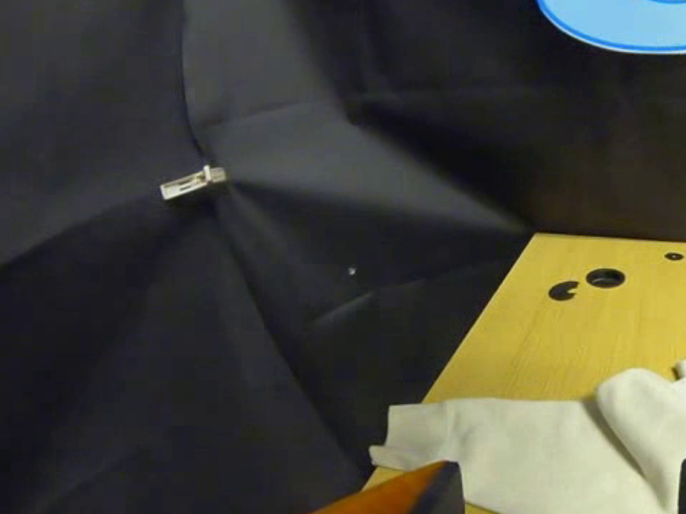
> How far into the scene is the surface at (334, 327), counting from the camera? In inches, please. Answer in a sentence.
The range from the camera to the surface at (334, 327) is 28.8 inches.
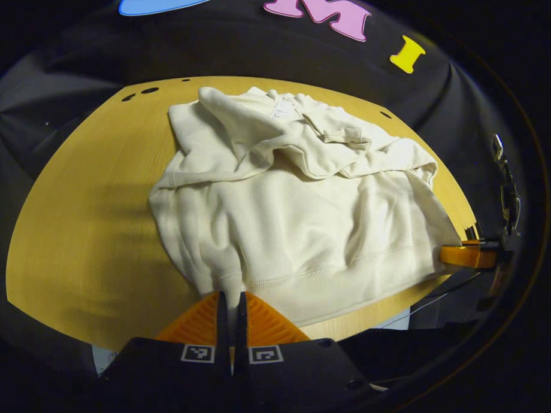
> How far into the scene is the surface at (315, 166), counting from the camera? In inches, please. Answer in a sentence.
The range from the camera to the surface at (315, 166) is 8.9 inches.
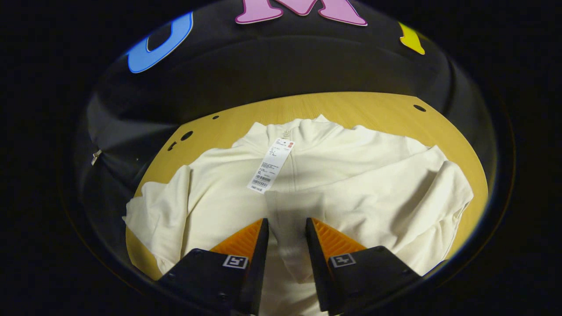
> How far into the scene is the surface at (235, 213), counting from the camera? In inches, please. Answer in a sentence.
The range from the camera to the surface at (235, 213) is 7.0 inches.
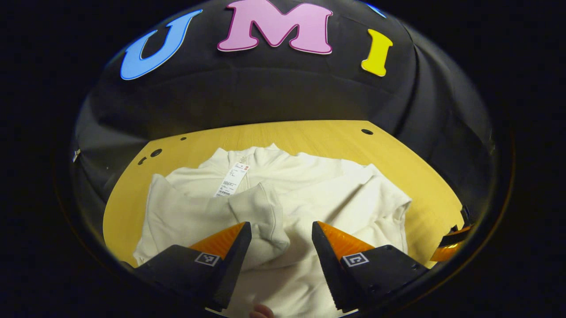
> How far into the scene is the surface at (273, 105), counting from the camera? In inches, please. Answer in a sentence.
The range from the camera to the surface at (273, 105) is 18.1 inches.
